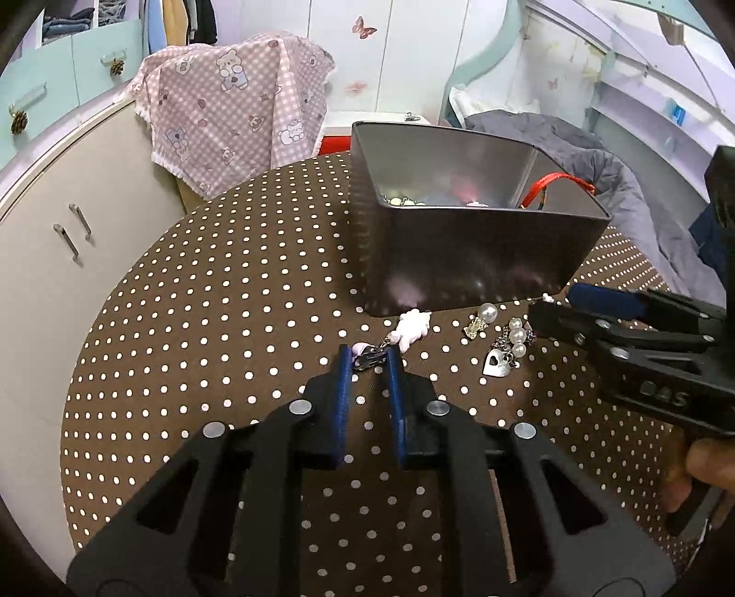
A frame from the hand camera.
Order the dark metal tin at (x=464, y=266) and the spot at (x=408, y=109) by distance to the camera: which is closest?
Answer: the dark metal tin at (x=464, y=266)
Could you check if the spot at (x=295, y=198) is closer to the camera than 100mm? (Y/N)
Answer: N
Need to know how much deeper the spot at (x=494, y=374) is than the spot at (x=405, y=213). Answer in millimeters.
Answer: 31mm
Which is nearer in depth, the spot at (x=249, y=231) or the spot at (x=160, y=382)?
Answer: the spot at (x=160, y=382)
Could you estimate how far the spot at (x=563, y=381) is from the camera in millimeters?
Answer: 125mm
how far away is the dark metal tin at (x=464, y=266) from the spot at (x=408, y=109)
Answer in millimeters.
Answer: 1587mm
